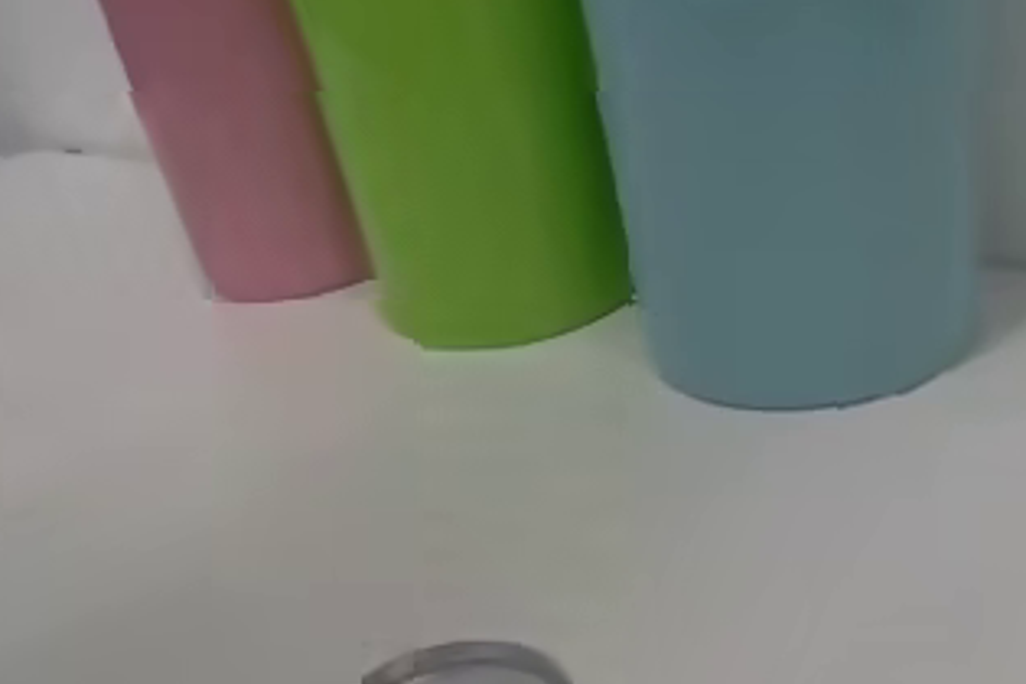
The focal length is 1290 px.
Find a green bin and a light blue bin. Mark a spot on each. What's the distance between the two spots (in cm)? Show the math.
Green bin: at (444, 21), depth ~ 54.5 cm
Light blue bin: at (786, 27), depth ~ 44.4 cm
Offset in the image plane ~ 13.5 cm
Depth offset = 54.5 - 44.4 = 10.1 cm
Total distance = sqrt(offset in the image plane**2 + depth offset**2) = sqrt(13.5**2 + 10.1**2) = 16.9 cm
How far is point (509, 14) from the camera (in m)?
0.546
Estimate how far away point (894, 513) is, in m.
0.455
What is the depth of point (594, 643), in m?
0.423
